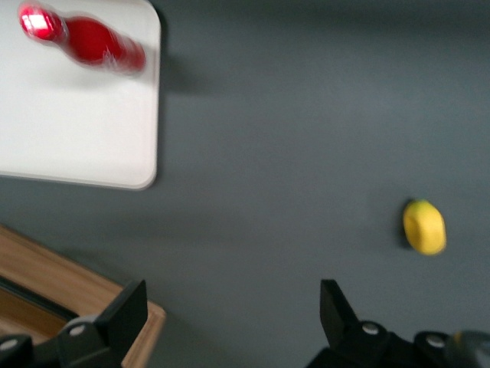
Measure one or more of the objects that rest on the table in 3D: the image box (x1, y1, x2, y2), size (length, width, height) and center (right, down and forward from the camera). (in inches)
yellow lemon: [403, 200, 446, 255]; [3.0, 1.8, 2.3]; [10.3, 2.4, 17.3] in

